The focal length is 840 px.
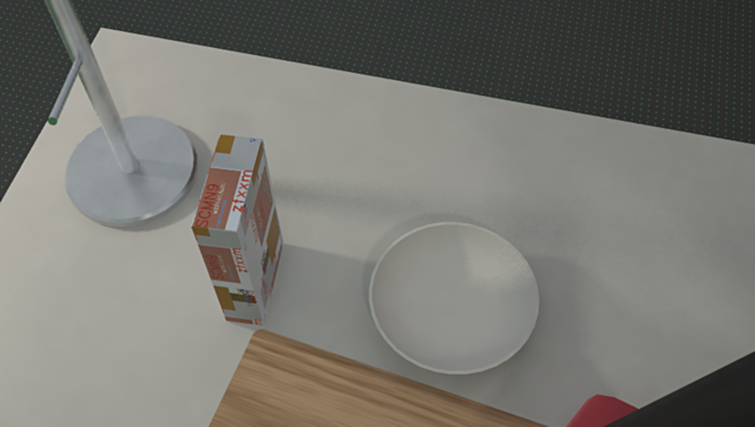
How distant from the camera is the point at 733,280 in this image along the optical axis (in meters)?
0.828

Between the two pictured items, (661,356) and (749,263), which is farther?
(749,263)

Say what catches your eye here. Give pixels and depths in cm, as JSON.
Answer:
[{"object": "bowl", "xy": [454, 298], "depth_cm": 81.5}]

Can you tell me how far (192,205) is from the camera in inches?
34.64

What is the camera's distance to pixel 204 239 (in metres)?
0.676

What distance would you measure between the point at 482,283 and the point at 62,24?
447 mm

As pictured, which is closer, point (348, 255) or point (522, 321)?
point (522, 321)

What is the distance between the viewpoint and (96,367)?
0.783 metres

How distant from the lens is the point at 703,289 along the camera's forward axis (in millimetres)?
823

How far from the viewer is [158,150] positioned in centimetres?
90.1

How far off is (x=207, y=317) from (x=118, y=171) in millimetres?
197

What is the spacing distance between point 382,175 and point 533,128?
18.0 cm

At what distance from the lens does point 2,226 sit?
86.7 centimetres

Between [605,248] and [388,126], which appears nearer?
[605,248]

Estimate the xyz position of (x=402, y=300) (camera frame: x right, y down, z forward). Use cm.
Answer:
(2.5, 8.4, 81.1)

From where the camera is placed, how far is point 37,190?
2.922 ft

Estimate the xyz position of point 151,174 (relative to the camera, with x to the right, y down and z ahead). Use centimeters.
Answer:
(-23.8, -4.1, 88.4)

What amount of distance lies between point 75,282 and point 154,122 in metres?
0.199
